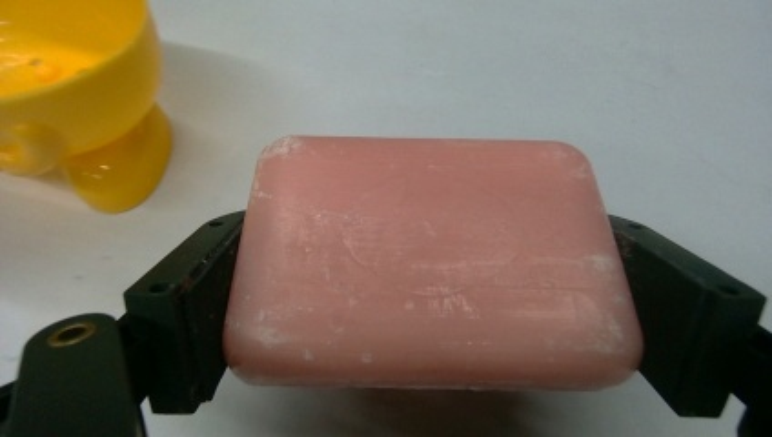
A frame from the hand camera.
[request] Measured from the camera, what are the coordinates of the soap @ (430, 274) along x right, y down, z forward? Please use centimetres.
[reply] (0.8, 1.0, 7.0)
